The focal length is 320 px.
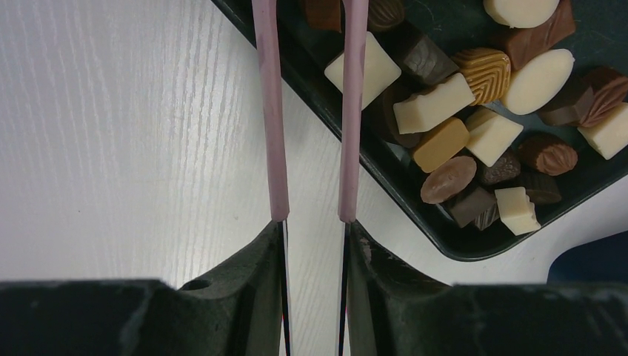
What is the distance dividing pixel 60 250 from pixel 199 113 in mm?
124

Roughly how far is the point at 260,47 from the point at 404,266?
80mm

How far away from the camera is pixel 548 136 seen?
197 mm

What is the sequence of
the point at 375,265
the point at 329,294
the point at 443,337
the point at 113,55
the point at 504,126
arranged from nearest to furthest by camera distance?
the point at 443,337, the point at 375,265, the point at 113,55, the point at 504,126, the point at 329,294

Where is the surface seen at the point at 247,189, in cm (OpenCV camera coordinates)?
(-4.2, 0.6, 19.0)

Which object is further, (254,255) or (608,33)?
(608,33)

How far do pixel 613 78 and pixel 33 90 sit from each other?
0.295m

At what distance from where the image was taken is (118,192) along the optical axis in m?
0.178

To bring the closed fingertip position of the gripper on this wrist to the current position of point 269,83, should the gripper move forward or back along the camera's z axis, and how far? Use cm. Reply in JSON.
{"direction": "back", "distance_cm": 4.6}

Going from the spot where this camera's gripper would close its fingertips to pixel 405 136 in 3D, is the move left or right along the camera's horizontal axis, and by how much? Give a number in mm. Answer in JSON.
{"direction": "right", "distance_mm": 47}

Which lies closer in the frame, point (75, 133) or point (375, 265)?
point (375, 265)

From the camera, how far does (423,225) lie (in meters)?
0.193

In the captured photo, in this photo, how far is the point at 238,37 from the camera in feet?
0.487

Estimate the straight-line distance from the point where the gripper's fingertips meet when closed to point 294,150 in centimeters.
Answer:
4.9

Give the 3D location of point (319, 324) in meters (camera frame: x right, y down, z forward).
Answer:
(0.001, 0.120, 0.265)

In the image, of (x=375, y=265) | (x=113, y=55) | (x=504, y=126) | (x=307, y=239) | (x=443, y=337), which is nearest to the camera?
(x=443, y=337)

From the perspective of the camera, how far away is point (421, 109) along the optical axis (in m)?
0.146

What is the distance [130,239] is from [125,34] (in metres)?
0.118

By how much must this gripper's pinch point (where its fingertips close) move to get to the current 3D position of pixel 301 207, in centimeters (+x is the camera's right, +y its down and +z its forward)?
(-0.9, -0.1, 5.3)

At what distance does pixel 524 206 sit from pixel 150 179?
21.6cm

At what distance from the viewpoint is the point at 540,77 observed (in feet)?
0.537

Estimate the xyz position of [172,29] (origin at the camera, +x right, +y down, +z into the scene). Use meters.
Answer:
(-0.065, -0.067, 0.142)

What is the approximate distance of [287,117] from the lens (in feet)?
0.563

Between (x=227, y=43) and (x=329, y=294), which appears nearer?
(x=227, y=43)

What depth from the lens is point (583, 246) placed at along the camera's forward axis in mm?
266

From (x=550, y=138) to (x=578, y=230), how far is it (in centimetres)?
11.3

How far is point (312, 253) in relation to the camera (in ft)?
0.734
